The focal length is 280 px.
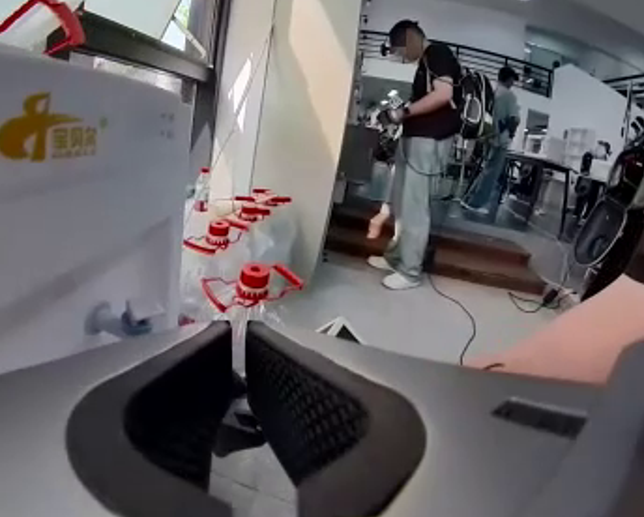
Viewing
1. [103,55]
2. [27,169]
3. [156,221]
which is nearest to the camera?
[27,169]

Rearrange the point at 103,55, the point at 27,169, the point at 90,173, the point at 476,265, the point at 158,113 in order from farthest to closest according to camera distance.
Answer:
the point at 476,265 → the point at 103,55 → the point at 158,113 → the point at 90,173 → the point at 27,169

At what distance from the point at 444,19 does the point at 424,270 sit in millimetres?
5818

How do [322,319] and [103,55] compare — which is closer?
[103,55]

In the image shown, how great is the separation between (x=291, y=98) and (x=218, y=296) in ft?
3.47

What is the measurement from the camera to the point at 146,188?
0.17 meters

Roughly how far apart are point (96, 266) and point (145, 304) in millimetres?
54

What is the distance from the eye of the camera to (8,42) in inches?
2.61

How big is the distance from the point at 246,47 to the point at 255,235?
954 millimetres

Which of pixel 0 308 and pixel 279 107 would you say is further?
pixel 279 107

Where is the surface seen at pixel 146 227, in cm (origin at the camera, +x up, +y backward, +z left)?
(1.8, -18.5, 12.9)

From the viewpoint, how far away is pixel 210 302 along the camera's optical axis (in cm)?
58.3

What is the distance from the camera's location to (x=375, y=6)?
467.6 cm

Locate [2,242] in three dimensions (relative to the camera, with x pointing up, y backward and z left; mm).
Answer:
(-3, -69, 123)

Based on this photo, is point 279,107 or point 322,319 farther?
point 322,319

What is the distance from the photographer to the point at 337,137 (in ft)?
4.21

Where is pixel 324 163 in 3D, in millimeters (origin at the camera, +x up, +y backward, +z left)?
(450, -1341, -27)

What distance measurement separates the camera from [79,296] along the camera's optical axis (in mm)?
134

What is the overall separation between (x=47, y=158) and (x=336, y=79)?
1349 millimetres

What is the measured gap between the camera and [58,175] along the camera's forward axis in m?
0.09

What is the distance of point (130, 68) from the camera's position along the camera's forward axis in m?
0.76

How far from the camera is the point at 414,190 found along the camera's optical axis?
70.51 inches

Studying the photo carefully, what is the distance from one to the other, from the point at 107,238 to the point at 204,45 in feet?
4.76
